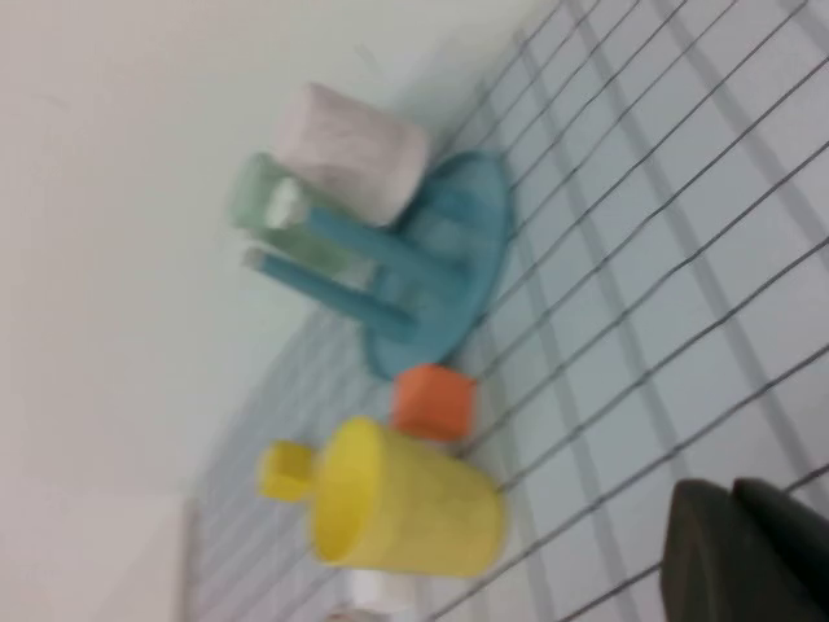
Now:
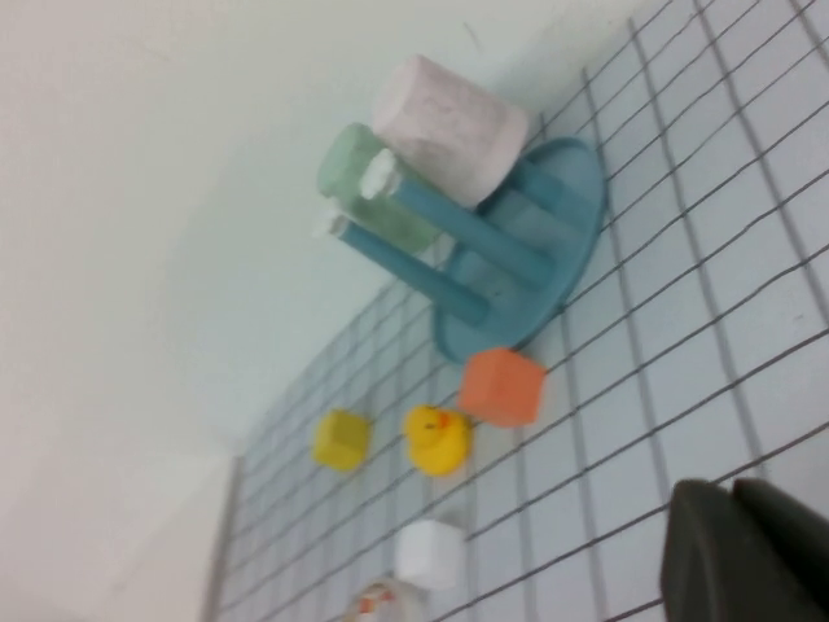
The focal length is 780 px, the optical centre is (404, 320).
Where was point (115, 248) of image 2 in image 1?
[34, 304]
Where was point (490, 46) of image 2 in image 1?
[386, 66]
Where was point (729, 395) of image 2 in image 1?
[641, 390]
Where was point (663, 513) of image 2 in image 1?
[592, 515]
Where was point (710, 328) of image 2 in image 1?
[619, 325]
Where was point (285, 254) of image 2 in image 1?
[211, 291]
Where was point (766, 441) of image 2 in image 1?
[680, 430]
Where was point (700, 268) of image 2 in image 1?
[603, 268]
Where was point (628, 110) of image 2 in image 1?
[525, 118]
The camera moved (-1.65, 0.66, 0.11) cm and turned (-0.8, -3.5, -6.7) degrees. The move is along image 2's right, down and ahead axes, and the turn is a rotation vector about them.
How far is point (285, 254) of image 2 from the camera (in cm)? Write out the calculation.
In image 1: (211, 291)
Lens distortion: small
Without the rotation = (211, 291) rotated by (0.8, 3.5, 6.7) degrees = (266, 261)
Parallax in x = 266 - 285 = -19 px
Pixels from centre = 266 - 404 = -138 px
Depth = (focal length · move right - pixels from centre · move ahead) / parallax = (780 · (-1.65) - (-138) · 0.11) / (-19) = (-1287 - (-15.18)) / (-19) = -1271.82 / (-19) = 66.9 cm
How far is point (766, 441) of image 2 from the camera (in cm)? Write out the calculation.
In image 1: (680, 430)
Lens distortion: small
Without the rotation = (680, 430) rotated by (0.8, 3.5, 6.7) degrees = (720, 456)
Parallax in x = 720 - 766 = -46 px
Pixels from centre = 720 - 404 = 316 px
Depth = (focal length · move right - pixels from centre · move ahead) / parallax = (780 · (-1.65) - 316 · 0.11) / (-46) = (-1287 - 34.76) / (-46) = -1321.76 / (-46) = 28.7 cm
